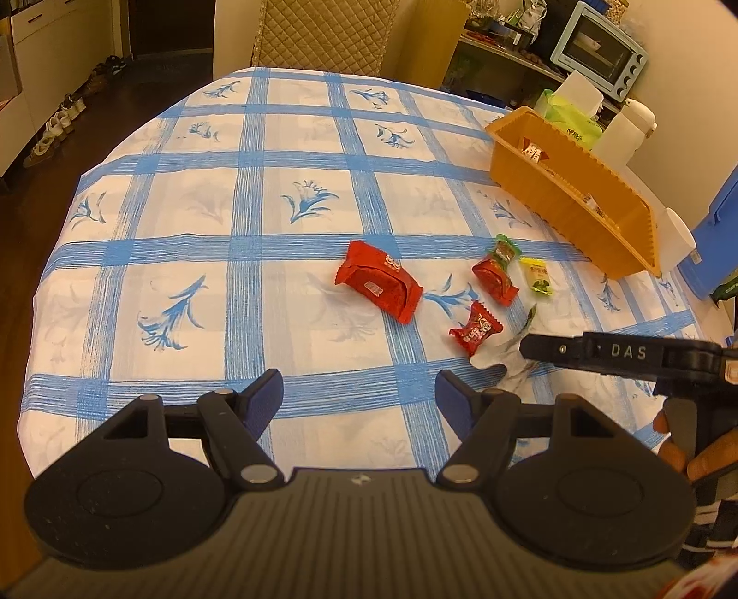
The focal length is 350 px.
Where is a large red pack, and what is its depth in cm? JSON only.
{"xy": [378, 281], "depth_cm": 24.5}
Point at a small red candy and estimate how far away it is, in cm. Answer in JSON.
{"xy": [476, 328], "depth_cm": 24.5}
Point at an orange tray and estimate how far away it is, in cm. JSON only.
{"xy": [572, 202], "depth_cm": 32.4}
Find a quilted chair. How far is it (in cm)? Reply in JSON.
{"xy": [322, 32], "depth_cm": 85.3}
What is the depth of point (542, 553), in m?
0.036
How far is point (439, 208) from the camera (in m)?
0.338
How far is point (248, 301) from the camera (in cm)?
23.6
